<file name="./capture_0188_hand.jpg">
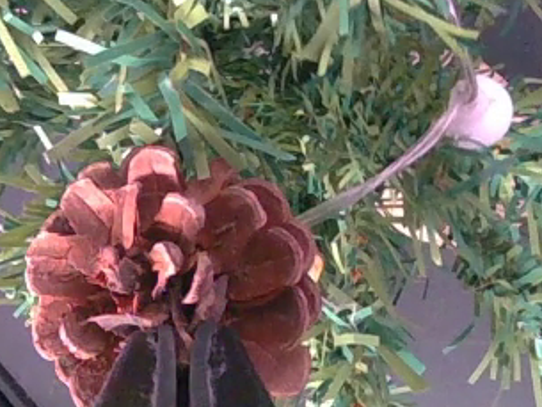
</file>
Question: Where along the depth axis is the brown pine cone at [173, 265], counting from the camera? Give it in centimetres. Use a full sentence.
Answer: The brown pine cone at [173, 265] appears at a camera distance of 9.5 centimeters.

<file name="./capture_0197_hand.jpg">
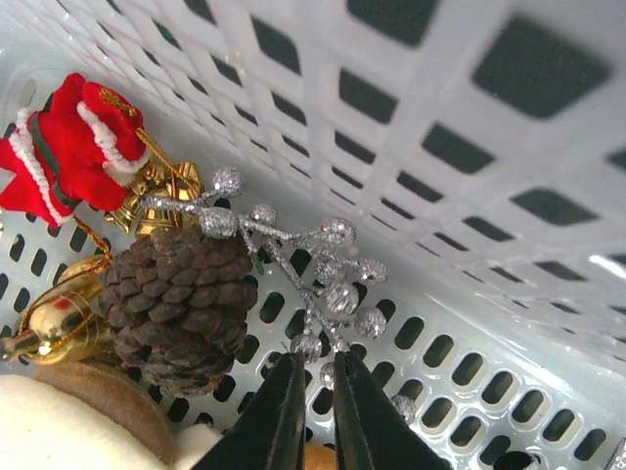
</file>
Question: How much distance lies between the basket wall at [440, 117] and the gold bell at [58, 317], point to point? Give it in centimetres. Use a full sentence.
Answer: In the real scene, the basket wall at [440, 117] and the gold bell at [58, 317] are separated by 11.1 centimeters, point to point.

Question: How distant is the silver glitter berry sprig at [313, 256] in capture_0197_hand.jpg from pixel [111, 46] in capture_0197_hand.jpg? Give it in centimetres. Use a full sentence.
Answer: The actual distance between pixel [111, 46] in capture_0197_hand.jpg and the silver glitter berry sprig at [313, 256] in capture_0197_hand.jpg is close to 6.8 centimeters.

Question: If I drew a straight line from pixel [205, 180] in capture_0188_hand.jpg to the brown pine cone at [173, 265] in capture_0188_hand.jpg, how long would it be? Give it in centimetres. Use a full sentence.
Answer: From pixel [205, 180] in capture_0188_hand.jpg to the brown pine cone at [173, 265] in capture_0188_hand.jpg it is 1.6 centimeters.

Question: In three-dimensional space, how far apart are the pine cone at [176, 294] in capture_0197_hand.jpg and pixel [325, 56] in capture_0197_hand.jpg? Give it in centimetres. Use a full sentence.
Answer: The straight-line distance between the pine cone at [176, 294] in capture_0197_hand.jpg and pixel [325, 56] in capture_0197_hand.jpg is 6.6 centimeters.

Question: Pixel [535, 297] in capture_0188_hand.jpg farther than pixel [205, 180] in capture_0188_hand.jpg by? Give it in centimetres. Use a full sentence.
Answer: The depth gap between pixel [205, 180] in capture_0188_hand.jpg and the farther pixel [535, 297] in capture_0188_hand.jpg is 7.8 centimeters.

